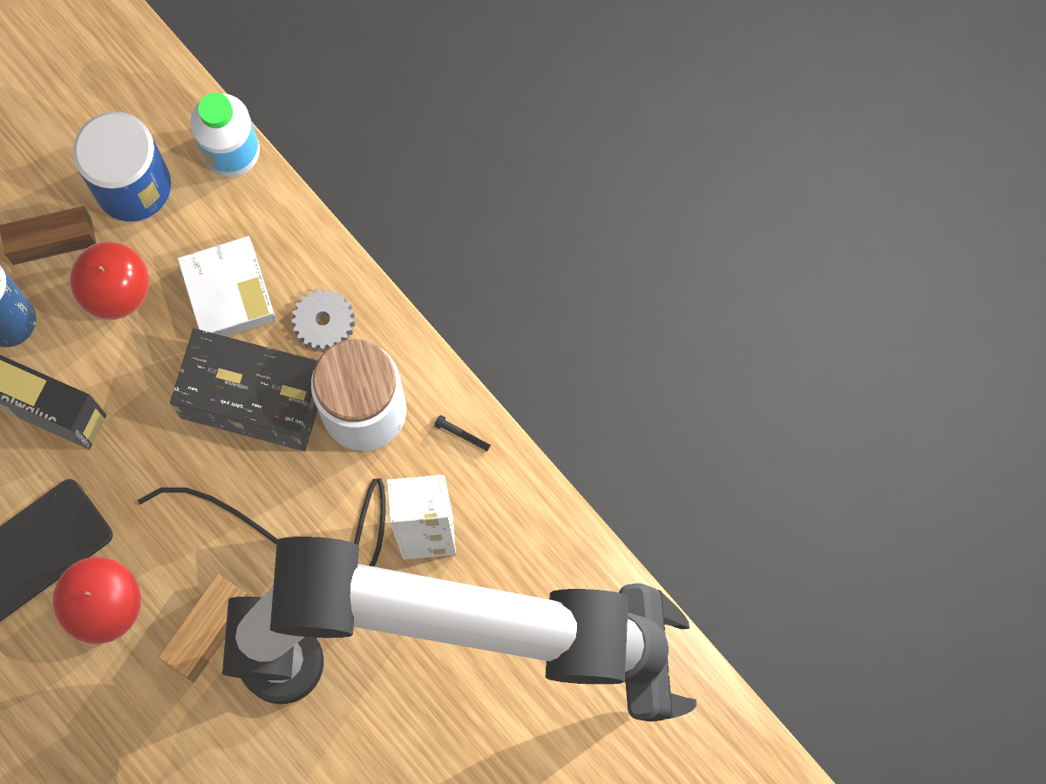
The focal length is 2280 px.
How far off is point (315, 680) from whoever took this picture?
6.7 feet
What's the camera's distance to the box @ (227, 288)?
7.0 feet
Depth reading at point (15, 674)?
6.8 feet
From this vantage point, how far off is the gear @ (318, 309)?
7.0 feet
